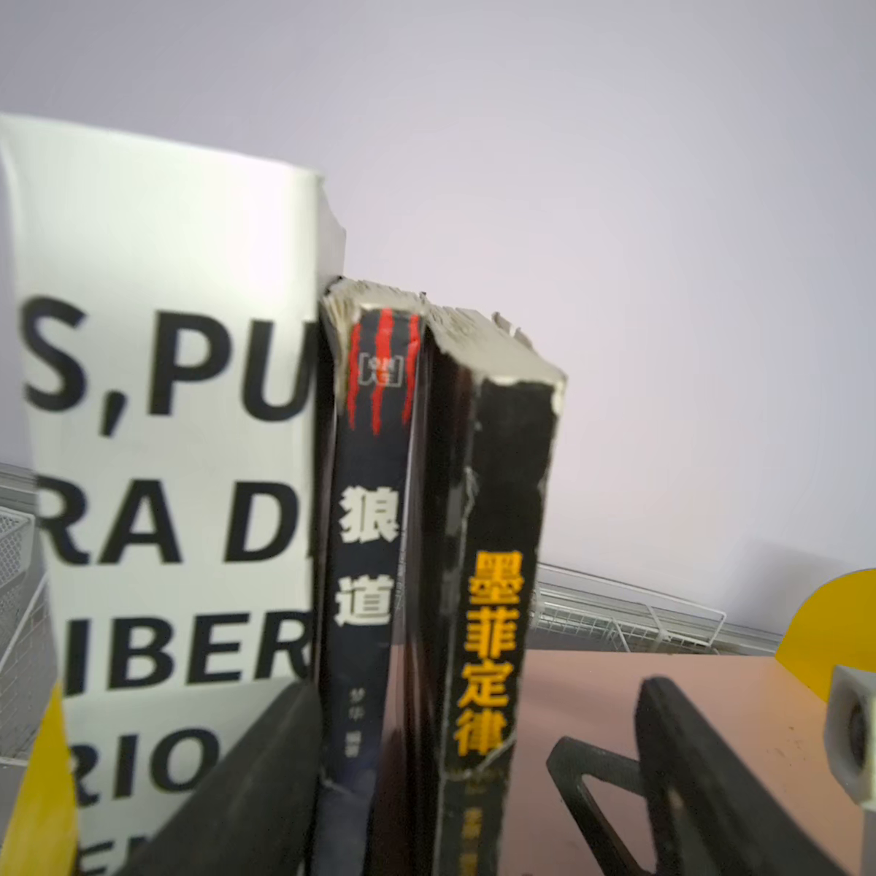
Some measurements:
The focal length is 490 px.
To center the white book @ 167,455 on the tool axis, the gripper moves forty-two millimetres left and fifty-three millimetres up.
